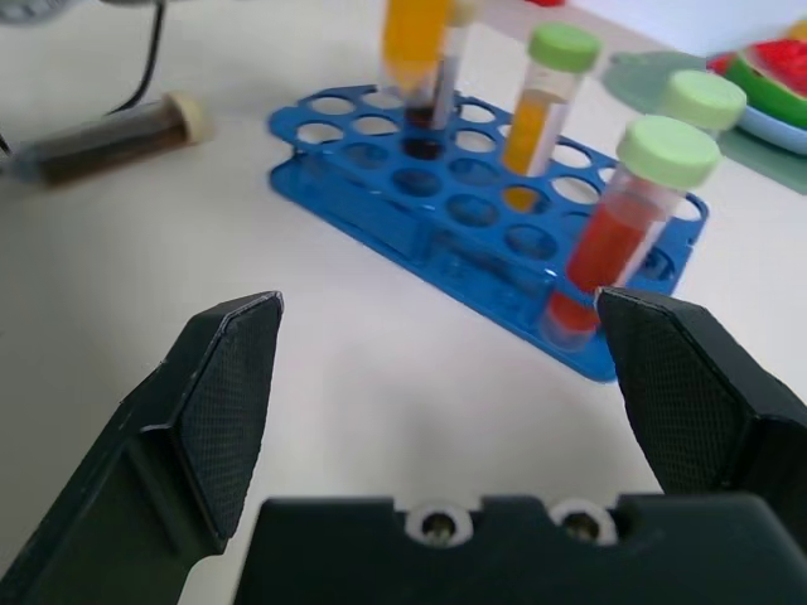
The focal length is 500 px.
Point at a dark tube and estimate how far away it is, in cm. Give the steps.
Position in the image: (112, 136)
Edges: (97, 122), (111, 167)
Size in the image = sqrt((111 - 97)**2 + (167 - 122)**2) = 47 px
Physical size ~ 2.7 cm
Depth = focal length * physical size / size in the image = 500 * 2.7 / 47 = 28.7 cm
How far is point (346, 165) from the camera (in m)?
0.271
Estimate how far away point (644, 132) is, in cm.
18.5
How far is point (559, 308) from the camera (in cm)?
24.6
